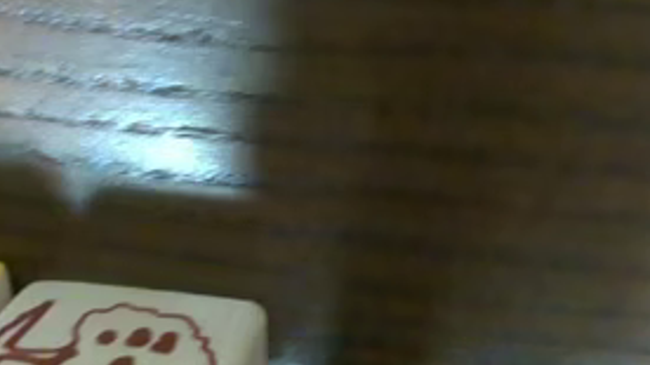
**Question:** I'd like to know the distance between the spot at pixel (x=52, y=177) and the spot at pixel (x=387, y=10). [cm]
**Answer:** 4.2 centimeters

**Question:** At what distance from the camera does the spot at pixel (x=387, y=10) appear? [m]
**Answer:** 0.077 meters

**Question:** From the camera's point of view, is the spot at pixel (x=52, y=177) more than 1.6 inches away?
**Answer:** yes

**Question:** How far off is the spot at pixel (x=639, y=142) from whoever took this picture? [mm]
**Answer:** 78 millimeters

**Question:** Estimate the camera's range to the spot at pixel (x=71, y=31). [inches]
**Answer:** 3.2 inches

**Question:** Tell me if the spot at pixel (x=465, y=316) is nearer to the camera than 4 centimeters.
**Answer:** no

